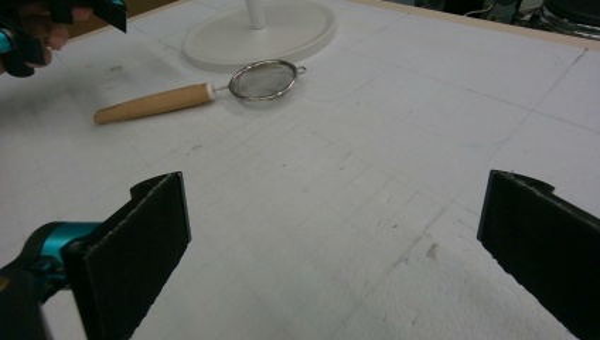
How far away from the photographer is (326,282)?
0.17 m

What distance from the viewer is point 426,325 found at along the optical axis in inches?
5.71

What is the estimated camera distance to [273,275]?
17.3 cm

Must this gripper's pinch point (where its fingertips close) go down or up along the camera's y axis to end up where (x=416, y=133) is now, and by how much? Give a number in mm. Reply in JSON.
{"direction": "up", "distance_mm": 35}

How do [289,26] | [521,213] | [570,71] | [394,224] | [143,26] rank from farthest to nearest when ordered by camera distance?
[143,26]
[289,26]
[570,71]
[394,224]
[521,213]

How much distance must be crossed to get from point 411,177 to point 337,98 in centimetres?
11.5

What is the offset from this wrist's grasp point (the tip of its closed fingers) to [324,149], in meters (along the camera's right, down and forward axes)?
(0.011, -0.022, 0.129)

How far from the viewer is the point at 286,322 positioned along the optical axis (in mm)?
154

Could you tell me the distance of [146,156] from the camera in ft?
0.87

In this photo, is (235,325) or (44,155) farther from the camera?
(44,155)

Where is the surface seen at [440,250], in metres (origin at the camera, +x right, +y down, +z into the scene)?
(0.079, 0.045, 0.171)

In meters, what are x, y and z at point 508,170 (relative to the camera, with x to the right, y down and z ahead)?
(0.139, 0.001, 0.203)

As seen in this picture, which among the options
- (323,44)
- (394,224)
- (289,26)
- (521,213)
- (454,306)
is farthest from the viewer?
(289,26)

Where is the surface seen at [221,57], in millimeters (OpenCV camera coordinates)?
(-92, -133, 363)

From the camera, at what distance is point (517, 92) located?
0.26 m

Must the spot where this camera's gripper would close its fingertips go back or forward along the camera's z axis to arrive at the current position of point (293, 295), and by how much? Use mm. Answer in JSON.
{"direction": "forward", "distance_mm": 51}

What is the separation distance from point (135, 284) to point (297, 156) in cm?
18.1

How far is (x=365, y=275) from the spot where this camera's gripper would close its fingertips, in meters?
0.08

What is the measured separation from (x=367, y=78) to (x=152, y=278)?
281 mm

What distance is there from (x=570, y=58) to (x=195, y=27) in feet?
1.48

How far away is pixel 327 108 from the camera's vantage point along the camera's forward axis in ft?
0.92

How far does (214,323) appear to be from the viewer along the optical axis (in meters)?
0.16

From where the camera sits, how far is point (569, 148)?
210mm

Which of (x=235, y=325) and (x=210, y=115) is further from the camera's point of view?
(x=210, y=115)

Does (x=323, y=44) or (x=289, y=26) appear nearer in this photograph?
(x=323, y=44)

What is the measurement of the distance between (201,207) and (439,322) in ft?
0.52

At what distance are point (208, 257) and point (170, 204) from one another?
117 mm
